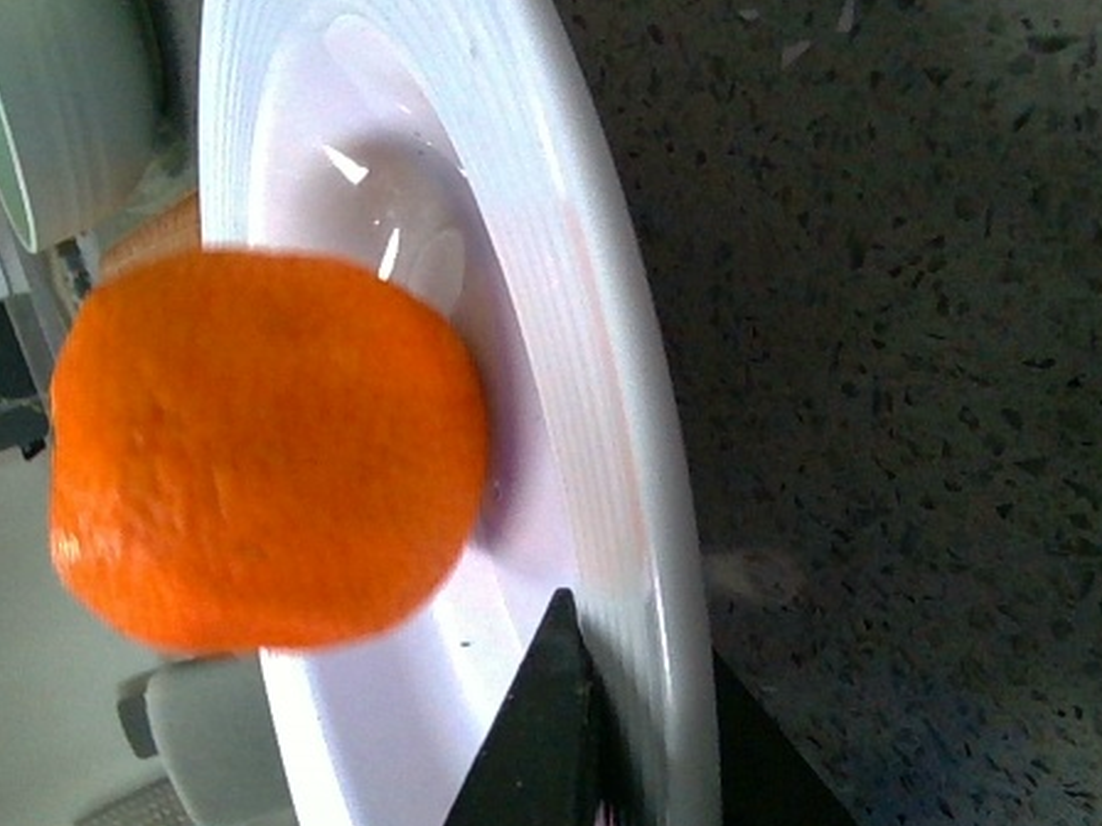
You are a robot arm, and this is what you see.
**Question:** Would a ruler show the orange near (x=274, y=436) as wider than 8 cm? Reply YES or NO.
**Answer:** NO.

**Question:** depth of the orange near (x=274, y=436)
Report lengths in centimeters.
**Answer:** About 13.1 cm.

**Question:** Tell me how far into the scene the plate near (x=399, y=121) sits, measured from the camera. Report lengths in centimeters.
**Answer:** About 15.5 cm.

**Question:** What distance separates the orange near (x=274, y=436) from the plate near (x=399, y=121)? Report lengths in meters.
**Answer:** About 0.056 m.

